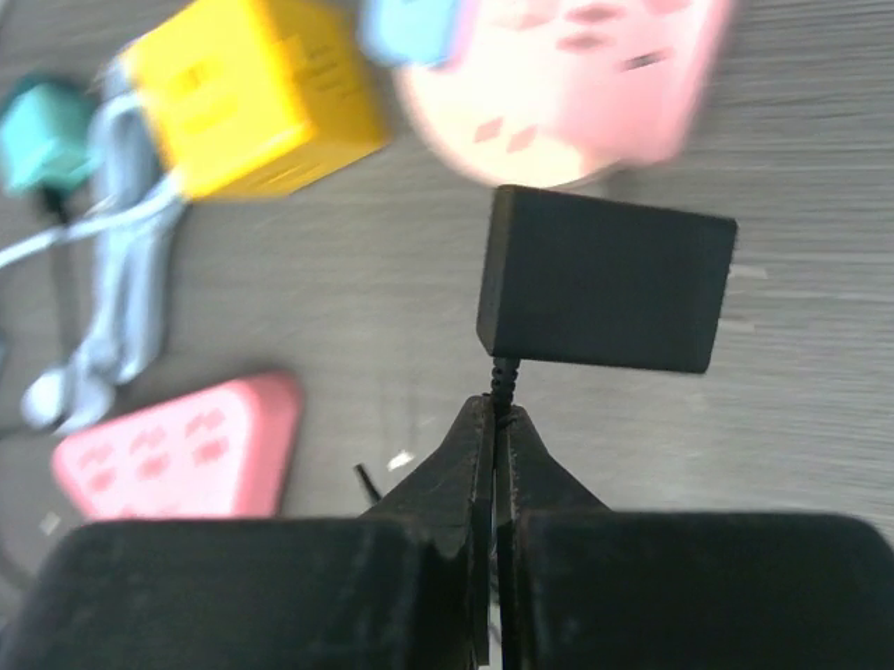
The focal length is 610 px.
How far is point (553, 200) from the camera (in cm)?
11.6
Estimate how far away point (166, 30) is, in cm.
21.1
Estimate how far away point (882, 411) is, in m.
0.222
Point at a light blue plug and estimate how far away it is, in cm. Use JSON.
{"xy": [37, 140], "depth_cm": 27.6}
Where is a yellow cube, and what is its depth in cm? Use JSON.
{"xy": [247, 73], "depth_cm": 20.4}
